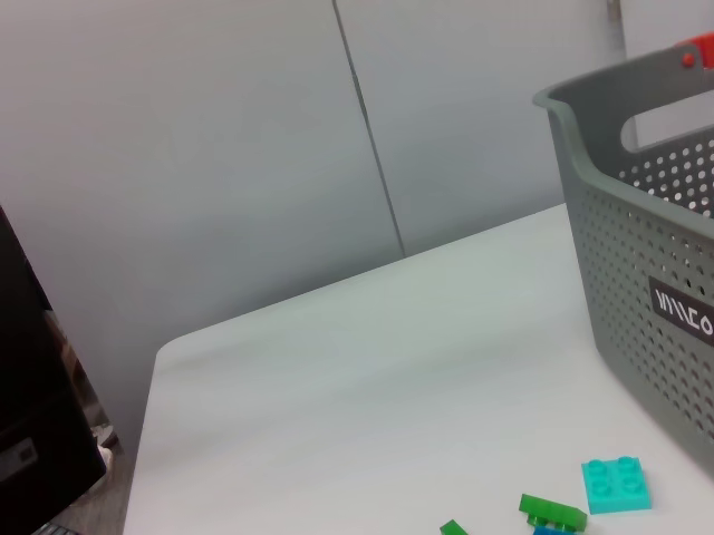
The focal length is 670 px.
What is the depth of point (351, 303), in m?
0.71
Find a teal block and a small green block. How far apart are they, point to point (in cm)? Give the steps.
Teal block: pixel (616, 485), depth ≈ 37.0 cm
Small green block: pixel (566, 517), depth ≈ 35.8 cm
Difference in the image plane ≈ 3.4 cm
Depth difference = 37.0 − 35.8 = 1.2 cm
Distance = √(difference in the image plane² + depth difference²) = √(3.4² + 1.2²) = 3.6 cm
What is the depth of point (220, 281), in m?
0.79
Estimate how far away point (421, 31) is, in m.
0.73
